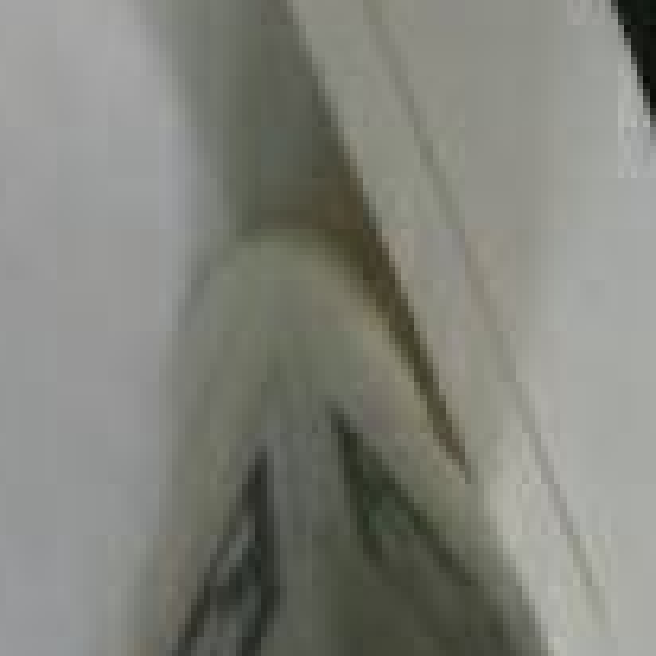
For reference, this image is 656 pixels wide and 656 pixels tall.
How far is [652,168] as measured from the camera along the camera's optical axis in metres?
0.112

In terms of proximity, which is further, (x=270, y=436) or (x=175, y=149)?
(x=175, y=149)

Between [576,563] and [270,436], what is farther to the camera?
[576,563]

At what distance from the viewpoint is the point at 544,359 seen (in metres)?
0.114

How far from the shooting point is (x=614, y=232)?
0.113 m

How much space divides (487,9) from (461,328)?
19mm

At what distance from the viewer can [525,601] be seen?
0.114 metres

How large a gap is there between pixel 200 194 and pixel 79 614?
3.8 centimetres

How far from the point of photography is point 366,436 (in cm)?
9.7

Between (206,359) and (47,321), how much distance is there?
0.025 meters

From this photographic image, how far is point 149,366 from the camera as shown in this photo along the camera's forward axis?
0.441 feet

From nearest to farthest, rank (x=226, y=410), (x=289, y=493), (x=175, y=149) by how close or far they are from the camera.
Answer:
(x=289, y=493)
(x=226, y=410)
(x=175, y=149)

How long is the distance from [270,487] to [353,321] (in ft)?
0.103

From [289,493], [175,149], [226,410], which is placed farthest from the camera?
[175,149]

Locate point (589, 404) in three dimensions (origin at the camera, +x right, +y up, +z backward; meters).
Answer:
(0.029, -0.005, -0.116)

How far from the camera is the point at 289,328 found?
0.111m

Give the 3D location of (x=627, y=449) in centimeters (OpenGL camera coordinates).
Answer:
(3.4, -0.8, -11.7)

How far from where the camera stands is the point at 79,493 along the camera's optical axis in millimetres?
136

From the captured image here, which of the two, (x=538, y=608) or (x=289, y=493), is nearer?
(x=289, y=493)

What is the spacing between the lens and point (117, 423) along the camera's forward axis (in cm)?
13.5

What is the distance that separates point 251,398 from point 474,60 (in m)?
0.031

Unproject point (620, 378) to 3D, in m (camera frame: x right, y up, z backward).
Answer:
(0.033, -0.003, -0.116)
